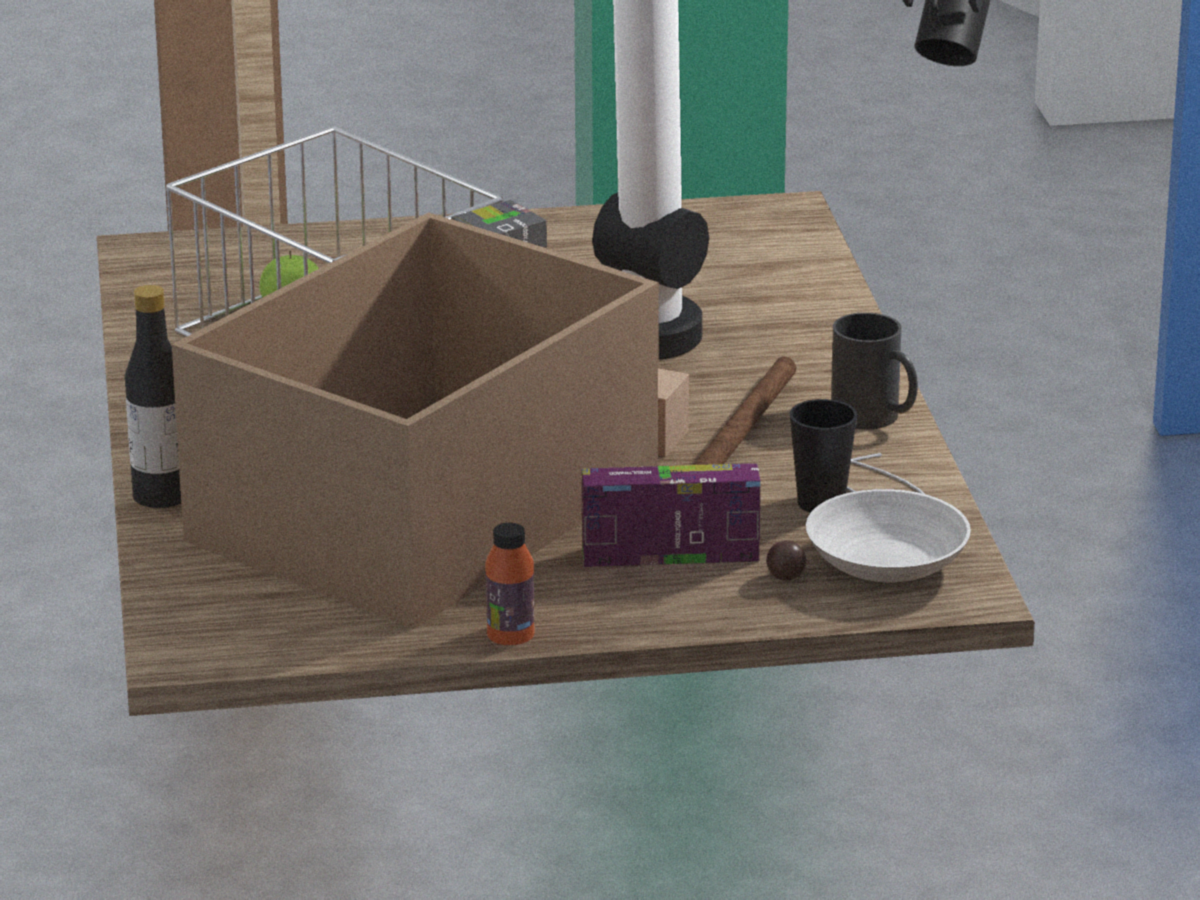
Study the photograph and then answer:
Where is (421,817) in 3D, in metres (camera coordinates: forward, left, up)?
(4.902, 0.229, -0.471)

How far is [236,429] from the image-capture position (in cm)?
374.1

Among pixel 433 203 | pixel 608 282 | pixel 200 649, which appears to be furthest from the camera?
pixel 433 203

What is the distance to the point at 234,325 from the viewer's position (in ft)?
12.49

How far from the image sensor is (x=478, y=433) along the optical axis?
369.0 centimetres

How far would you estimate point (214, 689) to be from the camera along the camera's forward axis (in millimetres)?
3606

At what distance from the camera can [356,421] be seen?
3.63m

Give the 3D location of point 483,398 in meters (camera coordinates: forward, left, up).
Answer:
(3.680, 0.112, 0.050)

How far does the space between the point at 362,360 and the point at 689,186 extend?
1879 millimetres

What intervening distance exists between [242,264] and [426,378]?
1.106 feet

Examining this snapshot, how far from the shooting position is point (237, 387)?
3717 mm

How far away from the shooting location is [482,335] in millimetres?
4042

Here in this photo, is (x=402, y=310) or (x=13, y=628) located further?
(x=13, y=628)

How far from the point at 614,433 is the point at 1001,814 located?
1231mm

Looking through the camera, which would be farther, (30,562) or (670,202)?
(30,562)

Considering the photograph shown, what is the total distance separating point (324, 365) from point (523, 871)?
1.06 meters

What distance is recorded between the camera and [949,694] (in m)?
5.17
